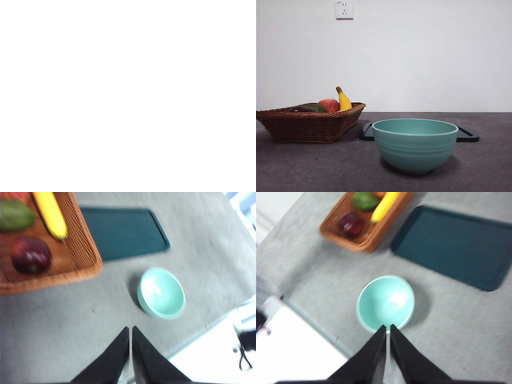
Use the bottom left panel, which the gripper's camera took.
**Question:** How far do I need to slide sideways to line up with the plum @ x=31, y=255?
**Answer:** 16.6 centimetres left, approximately.

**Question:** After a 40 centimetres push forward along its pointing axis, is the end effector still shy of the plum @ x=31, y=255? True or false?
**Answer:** False.

